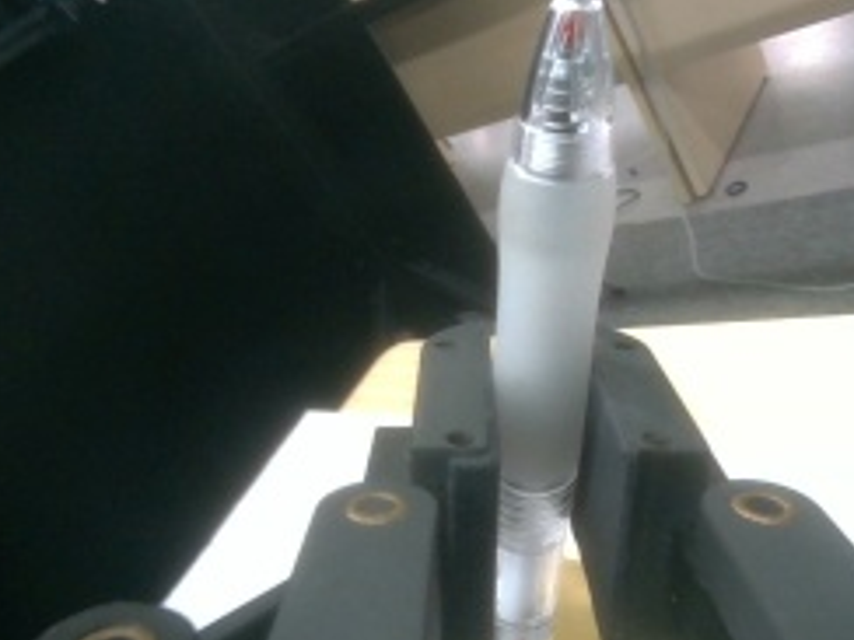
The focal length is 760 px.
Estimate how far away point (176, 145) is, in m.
1.298
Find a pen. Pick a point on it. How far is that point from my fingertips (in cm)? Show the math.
Where the fingertips would meet: at (520, 376), depth ≈ 11.2 cm
Pen: at (558, 264), depth ≈ 7.7 cm
Ahead = object depth − fingertip depth = 7.7 − 11.2 = -3.5 cm
Right of the fingertips ≈ 0.1 cm
Down from the fingertips ≈ -1.3 cm
Distance = √(ahead² + right² + down²) = √((-3.5)² + 0.1² + (-1.3)²) = 3.7 cm
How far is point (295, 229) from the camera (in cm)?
144.7
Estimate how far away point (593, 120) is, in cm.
7.1
